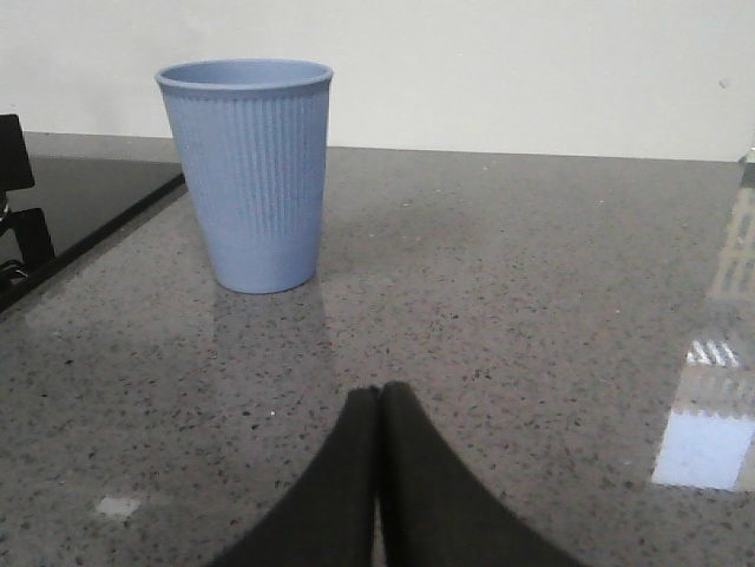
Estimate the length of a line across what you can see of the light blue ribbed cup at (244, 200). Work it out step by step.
Real size ≈ 12.3 cm
Edges: (244, 59), (244, 291)
Apparent size = 291 - 59 = 232 px
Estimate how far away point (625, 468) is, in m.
0.198
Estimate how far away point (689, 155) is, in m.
0.523
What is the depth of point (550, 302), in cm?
29.7
